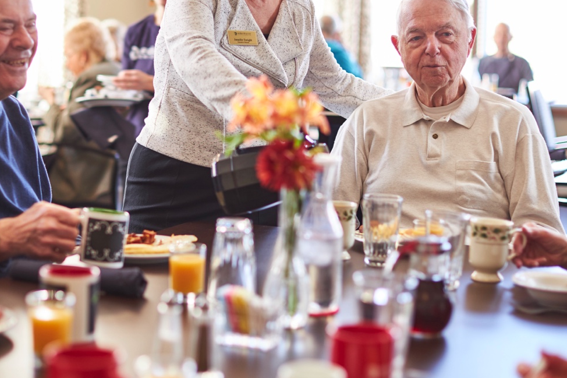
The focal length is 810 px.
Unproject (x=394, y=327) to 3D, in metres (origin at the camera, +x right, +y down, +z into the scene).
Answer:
(0.15, 0.19, 1.12)

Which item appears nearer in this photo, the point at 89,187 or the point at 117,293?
the point at 117,293

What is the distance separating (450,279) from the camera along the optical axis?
1.67 m

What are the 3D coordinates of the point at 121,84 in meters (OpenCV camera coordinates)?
(-0.89, -0.57, 4.39)

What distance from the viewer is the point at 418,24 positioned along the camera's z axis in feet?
7.87

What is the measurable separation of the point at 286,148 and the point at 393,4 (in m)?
8.64

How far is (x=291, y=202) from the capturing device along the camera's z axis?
1.28m

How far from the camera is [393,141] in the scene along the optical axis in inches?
95.7

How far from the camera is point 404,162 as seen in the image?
2.39 metres

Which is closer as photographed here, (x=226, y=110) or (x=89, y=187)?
(x=226, y=110)

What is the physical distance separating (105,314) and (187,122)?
1085 millimetres

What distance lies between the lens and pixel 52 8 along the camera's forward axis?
26.1 feet

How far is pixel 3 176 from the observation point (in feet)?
6.58

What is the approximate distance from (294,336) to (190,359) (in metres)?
0.23

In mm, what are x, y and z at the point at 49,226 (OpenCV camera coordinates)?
(-463, 74, 1582)

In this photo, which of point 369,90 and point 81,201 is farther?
point 81,201

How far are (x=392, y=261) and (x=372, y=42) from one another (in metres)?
8.13

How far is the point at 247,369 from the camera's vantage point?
1.15m

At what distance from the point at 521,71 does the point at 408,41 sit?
6275mm

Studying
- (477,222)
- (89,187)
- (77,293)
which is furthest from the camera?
(89,187)

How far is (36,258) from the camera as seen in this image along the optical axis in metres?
1.67

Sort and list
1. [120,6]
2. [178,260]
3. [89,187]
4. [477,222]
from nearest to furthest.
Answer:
[178,260] → [477,222] → [89,187] → [120,6]

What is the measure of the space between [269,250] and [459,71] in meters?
0.90
